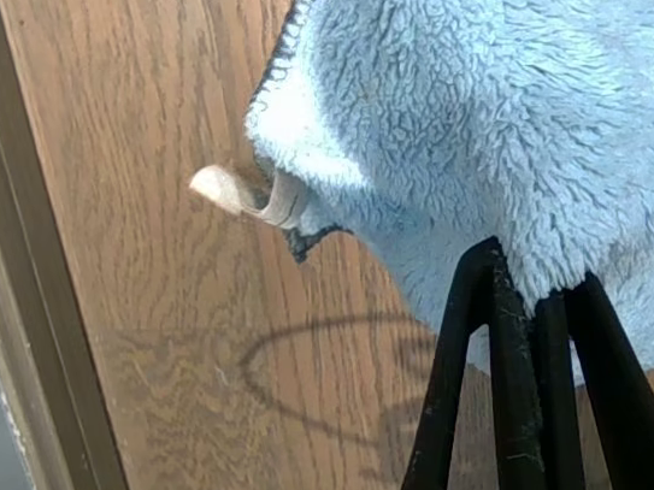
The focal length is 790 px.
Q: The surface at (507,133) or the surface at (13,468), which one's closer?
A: The surface at (507,133).
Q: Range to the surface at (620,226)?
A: 4.5 inches.
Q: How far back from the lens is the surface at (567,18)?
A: 4.8 inches.
